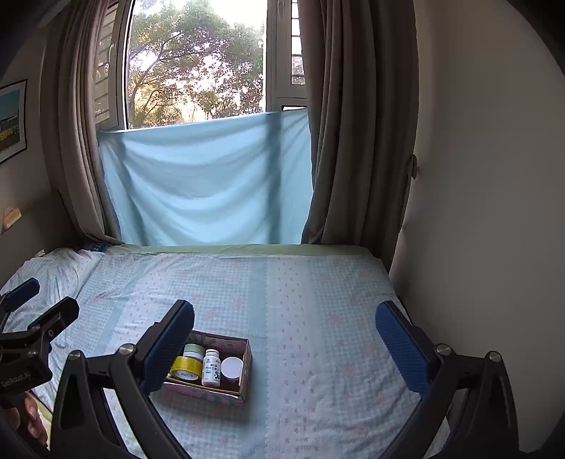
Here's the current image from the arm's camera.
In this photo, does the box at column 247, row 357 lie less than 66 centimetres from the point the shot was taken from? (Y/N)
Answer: Y
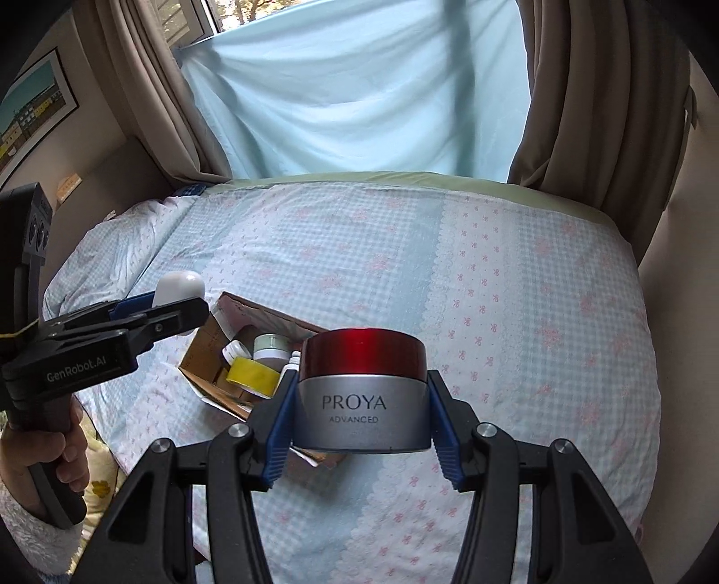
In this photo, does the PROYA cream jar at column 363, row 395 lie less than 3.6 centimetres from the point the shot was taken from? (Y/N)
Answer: N
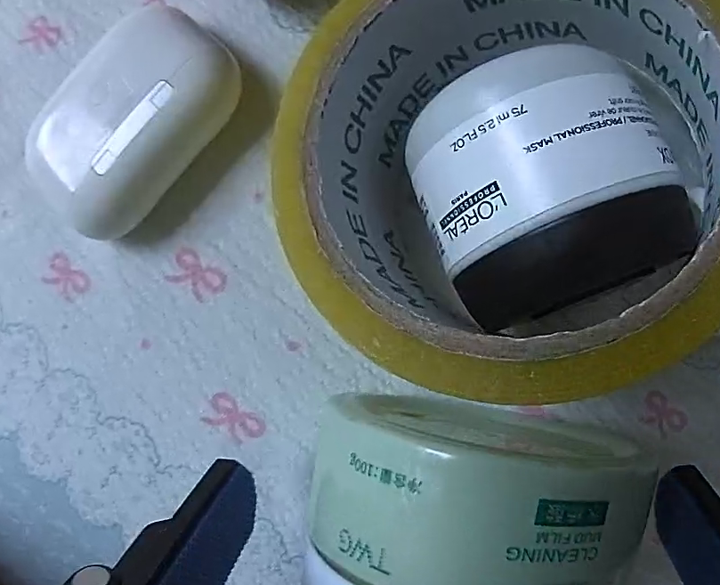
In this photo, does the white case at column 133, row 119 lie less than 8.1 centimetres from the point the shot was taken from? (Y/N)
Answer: N
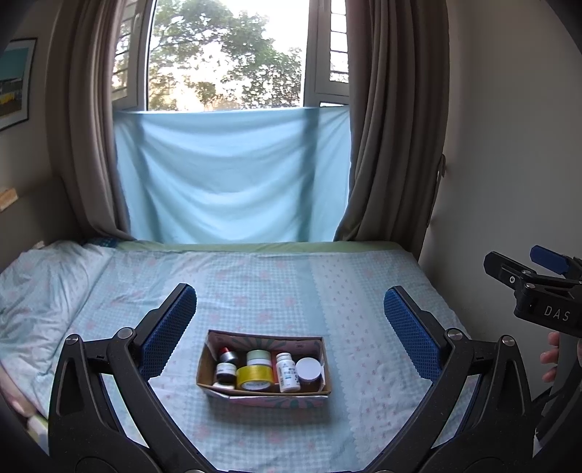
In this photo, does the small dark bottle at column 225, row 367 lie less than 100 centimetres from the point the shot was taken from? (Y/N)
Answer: Y
